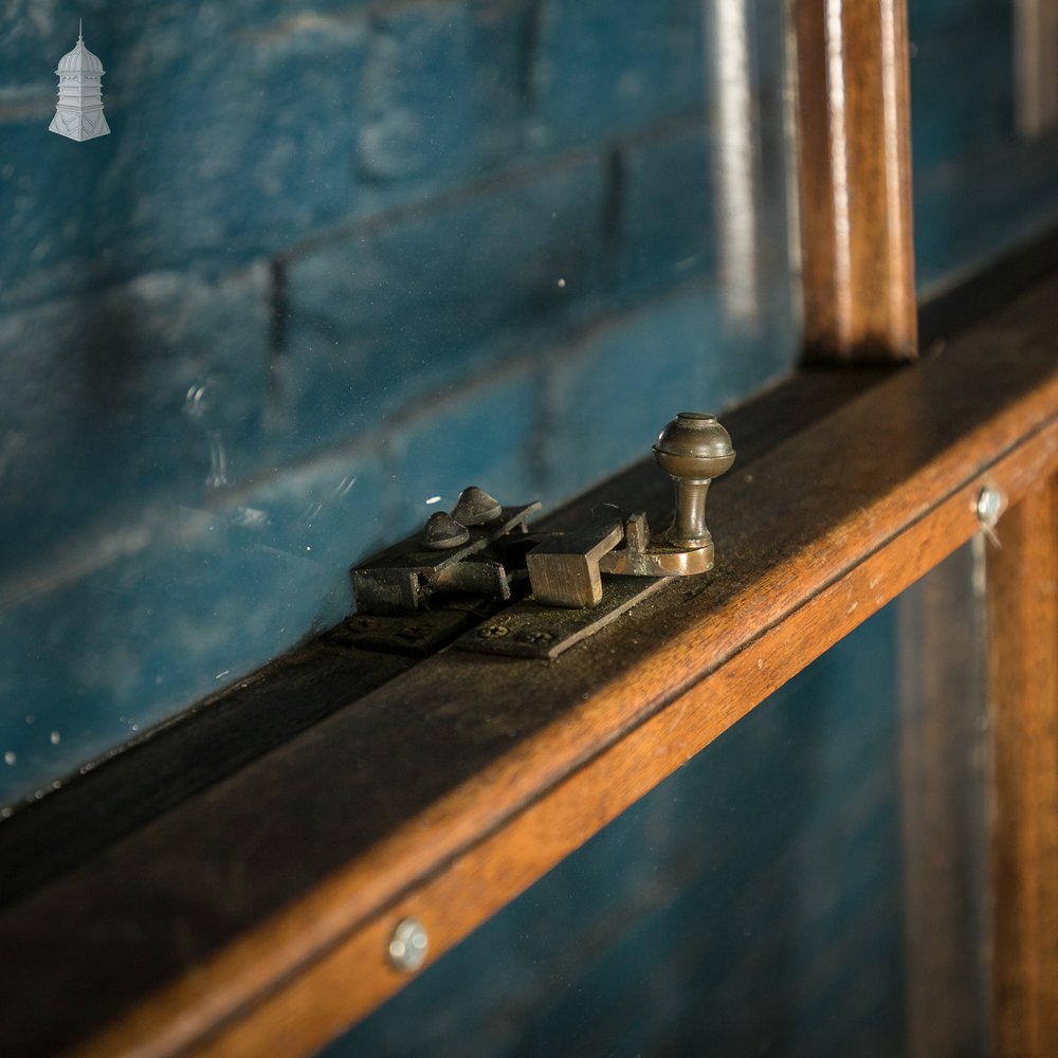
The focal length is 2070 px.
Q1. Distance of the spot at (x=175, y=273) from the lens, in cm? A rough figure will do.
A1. Somewhere near 36 cm.

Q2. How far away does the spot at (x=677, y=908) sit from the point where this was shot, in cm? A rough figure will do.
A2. The spot at (x=677, y=908) sits about 50 cm away.

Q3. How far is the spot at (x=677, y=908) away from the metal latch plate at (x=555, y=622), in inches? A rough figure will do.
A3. Just about 6 in.

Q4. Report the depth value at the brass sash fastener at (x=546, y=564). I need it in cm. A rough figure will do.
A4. Roughly 38 cm from the viewpoint.

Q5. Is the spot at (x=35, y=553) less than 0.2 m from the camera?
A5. no

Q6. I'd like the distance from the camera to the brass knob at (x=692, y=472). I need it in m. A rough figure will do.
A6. About 0.38 m.

